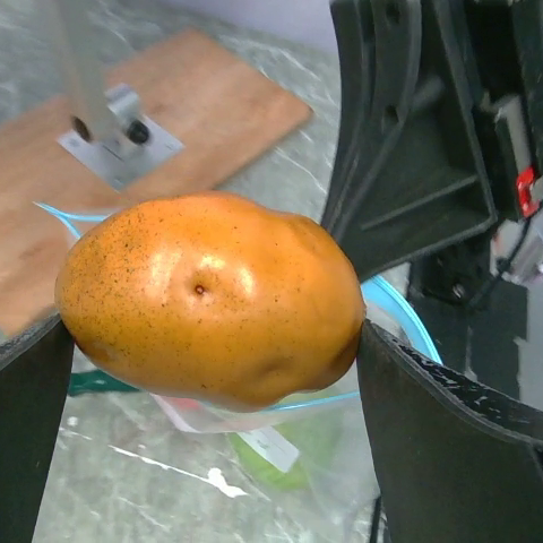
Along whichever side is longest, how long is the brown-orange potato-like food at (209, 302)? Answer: approx. 3.2 in
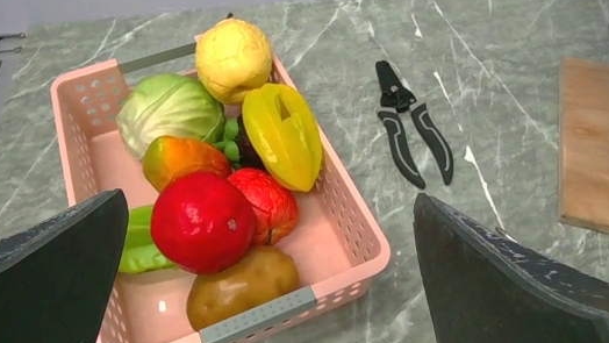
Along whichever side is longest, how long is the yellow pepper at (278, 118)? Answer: approx. 3.8 in
